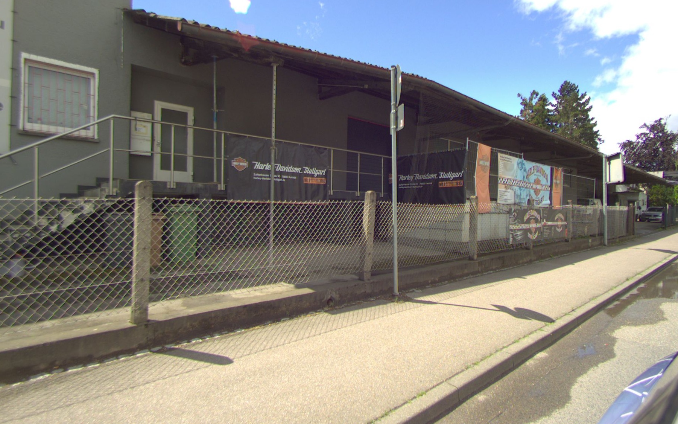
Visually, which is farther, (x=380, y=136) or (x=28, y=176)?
(x=380, y=136)

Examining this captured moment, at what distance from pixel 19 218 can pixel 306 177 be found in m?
5.65

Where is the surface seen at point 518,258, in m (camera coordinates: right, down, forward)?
(4.27, 1.06, 8.92)

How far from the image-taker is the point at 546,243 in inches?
460

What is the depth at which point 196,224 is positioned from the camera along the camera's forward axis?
7586 millimetres

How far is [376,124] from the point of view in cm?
1367

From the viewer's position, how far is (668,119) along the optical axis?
64.6 m

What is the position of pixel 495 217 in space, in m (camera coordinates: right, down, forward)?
(4.38, 0.14, 10.50)

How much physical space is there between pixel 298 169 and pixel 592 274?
21.8 ft

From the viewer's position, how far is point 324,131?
38.2ft

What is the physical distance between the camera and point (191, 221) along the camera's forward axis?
714 cm

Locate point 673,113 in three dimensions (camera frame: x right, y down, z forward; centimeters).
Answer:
(5732, -1617, 6406)

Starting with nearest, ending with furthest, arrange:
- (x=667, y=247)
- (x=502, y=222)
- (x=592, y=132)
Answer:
(x=502, y=222) → (x=667, y=247) → (x=592, y=132)

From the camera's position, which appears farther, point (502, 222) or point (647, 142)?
point (647, 142)

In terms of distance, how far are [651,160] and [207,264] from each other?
8305cm

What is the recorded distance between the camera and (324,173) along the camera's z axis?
1161cm

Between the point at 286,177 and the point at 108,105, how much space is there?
3.94 meters

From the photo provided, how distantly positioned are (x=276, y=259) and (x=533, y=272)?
208 inches

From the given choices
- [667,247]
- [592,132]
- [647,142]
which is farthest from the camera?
[647,142]

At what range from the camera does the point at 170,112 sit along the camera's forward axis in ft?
34.4

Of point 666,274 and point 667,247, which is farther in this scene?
point 667,247

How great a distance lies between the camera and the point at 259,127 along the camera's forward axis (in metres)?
10.1

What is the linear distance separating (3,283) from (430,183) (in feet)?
28.9
